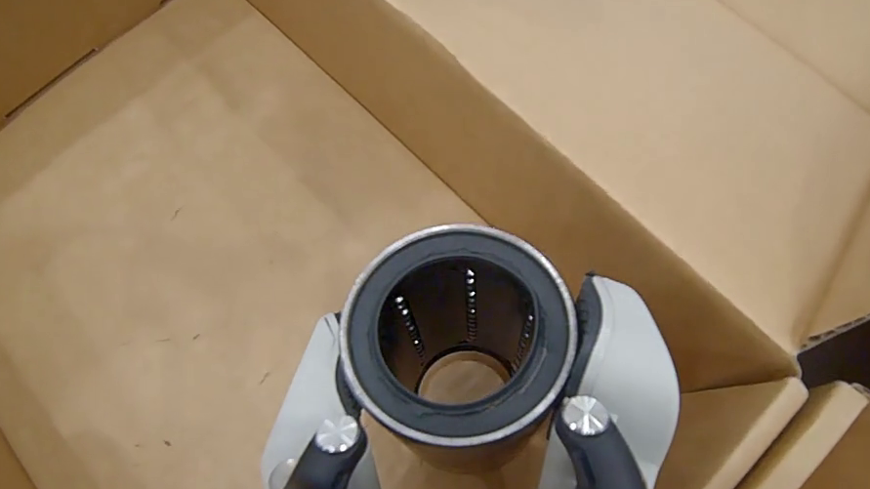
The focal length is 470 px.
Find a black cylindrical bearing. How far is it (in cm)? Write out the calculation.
Location: (459, 419)
Edge pixels: (340, 335), (578, 335)
Size in pixels = 578 - 340 = 238 px
Physical size ~ 5.2 cm
Distance from the camera = focal length * physical size / size in pixels = 470 * 5.2 / 238 = 10.3 cm
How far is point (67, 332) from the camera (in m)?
0.19
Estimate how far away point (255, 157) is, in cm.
20.7
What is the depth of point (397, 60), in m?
0.16
